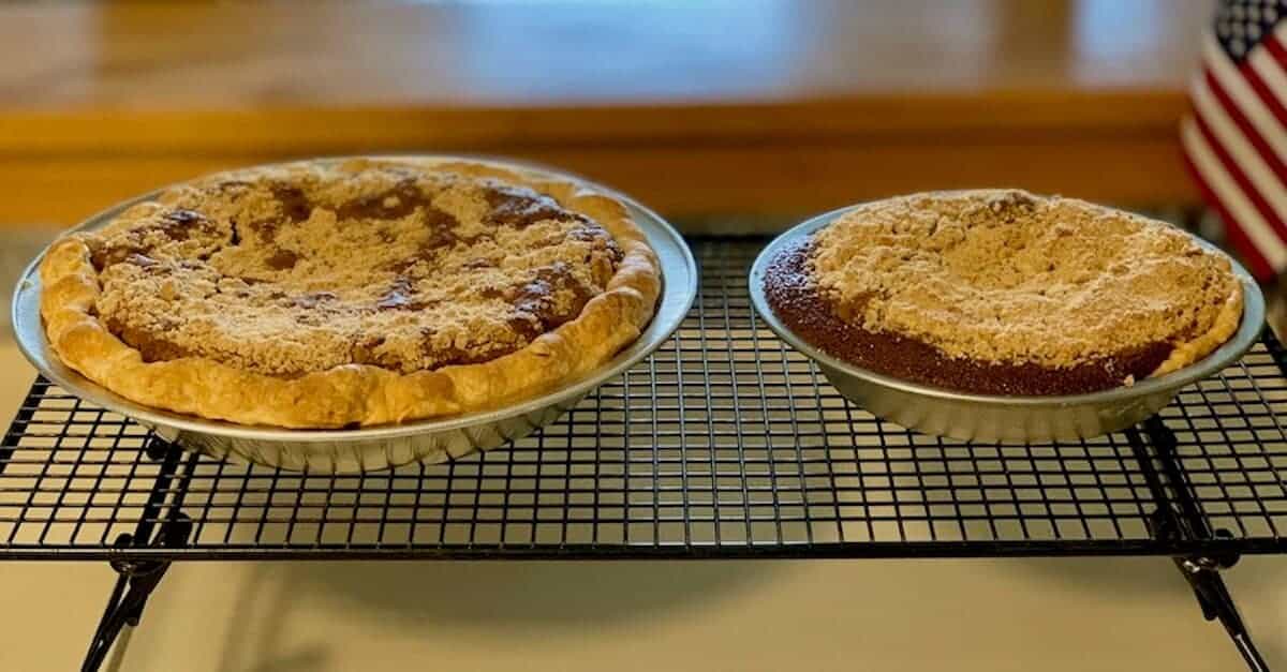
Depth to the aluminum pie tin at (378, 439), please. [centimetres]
65.9
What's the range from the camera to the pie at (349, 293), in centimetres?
73.9
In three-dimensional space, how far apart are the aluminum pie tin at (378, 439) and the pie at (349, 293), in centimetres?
9.8
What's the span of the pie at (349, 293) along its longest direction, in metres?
0.233
